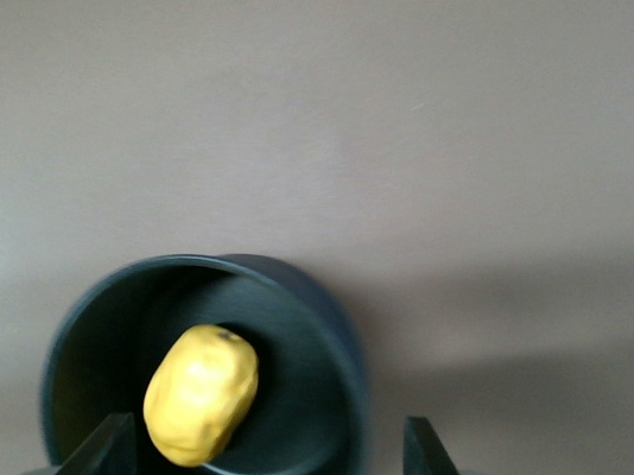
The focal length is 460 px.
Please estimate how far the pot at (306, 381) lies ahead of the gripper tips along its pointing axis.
around 12.3cm

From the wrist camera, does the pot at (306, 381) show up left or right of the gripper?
right

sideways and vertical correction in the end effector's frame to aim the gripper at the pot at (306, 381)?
1.4cm right, 3.3cm down

